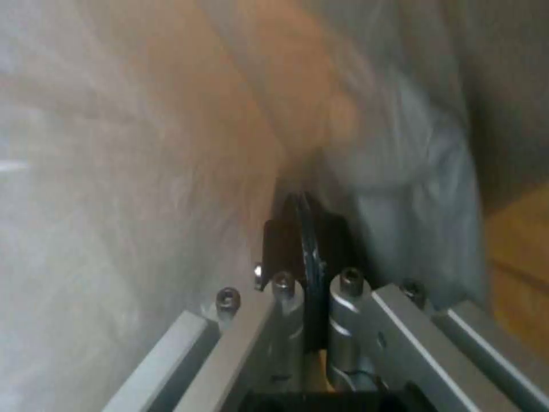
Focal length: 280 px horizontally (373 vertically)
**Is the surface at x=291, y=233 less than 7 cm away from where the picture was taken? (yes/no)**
No

